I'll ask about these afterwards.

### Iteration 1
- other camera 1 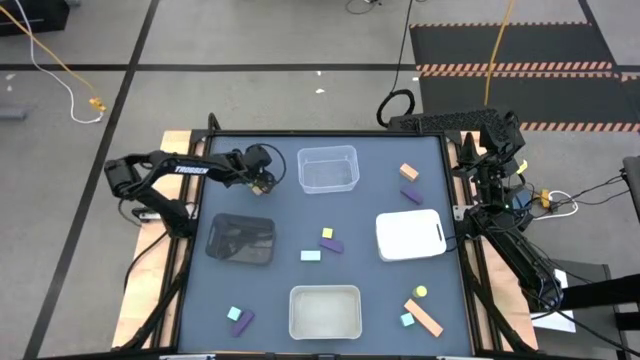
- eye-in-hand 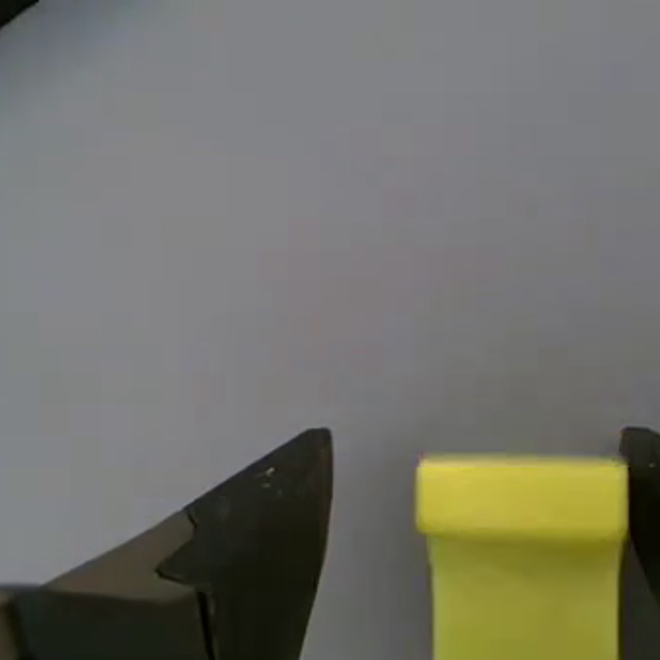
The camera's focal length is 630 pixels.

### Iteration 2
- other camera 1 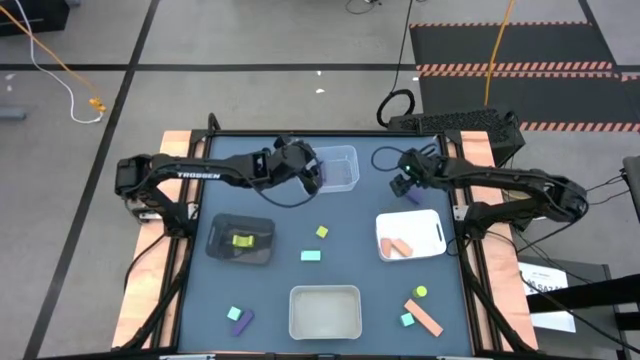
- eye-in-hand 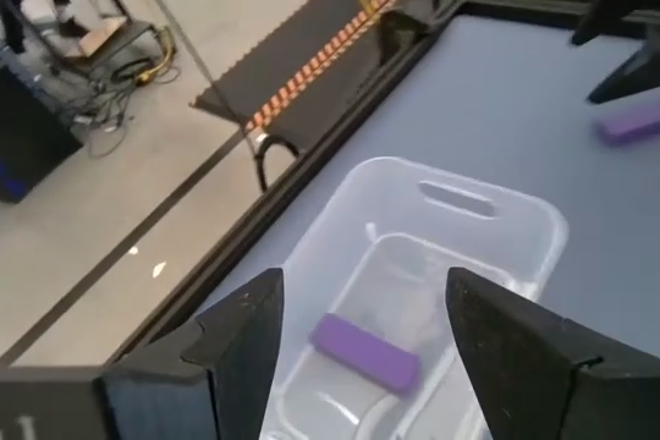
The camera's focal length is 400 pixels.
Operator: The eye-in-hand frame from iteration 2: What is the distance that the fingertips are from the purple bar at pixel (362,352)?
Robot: About 17.4 cm from the purple bar at pixel (362,352).
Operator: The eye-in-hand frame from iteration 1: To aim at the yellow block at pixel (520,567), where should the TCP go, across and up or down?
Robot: 0.6 cm right and 0.8 cm down in the tool frame.
